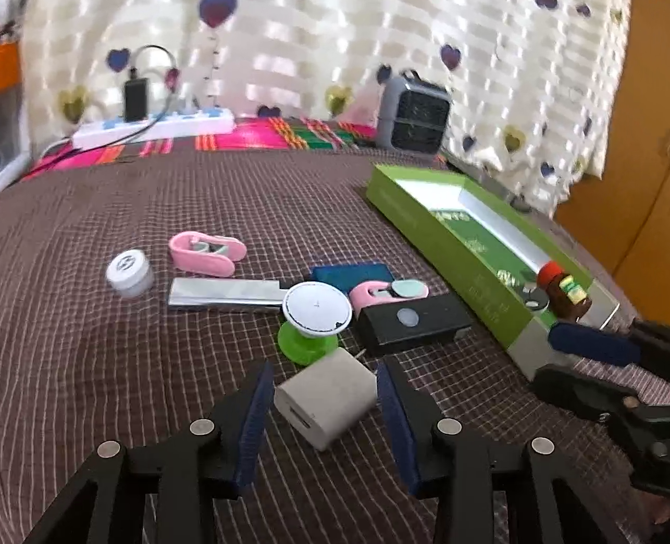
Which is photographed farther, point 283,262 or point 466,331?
point 283,262

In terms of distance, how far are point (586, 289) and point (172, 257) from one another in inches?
14.16

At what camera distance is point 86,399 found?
0.112m

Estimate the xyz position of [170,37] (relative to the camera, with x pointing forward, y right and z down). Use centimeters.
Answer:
(36.7, -26.1, -38.6)

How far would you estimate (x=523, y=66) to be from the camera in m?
0.580

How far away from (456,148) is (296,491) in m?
0.784

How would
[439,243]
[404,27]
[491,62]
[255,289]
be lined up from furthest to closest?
[491,62], [404,27], [439,243], [255,289]

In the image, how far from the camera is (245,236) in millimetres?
234

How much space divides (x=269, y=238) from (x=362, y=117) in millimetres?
472

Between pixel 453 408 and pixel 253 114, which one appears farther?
pixel 253 114

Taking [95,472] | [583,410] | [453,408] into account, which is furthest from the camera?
[453,408]

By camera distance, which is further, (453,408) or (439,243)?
(439,243)

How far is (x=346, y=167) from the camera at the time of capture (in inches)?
15.23

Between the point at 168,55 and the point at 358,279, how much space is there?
499 millimetres

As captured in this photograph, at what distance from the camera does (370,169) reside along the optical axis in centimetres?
39.8

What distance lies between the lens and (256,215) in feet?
0.858

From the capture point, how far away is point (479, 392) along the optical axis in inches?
6.48

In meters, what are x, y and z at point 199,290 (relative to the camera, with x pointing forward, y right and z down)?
(0.172, -0.077, 0.010)

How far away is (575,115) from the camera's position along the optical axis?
649 millimetres

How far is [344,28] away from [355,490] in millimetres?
636

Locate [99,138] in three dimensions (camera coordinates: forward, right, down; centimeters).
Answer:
(33.8, -33.3, -19.5)

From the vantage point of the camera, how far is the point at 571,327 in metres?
0.140

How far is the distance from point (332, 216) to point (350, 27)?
43.6cm
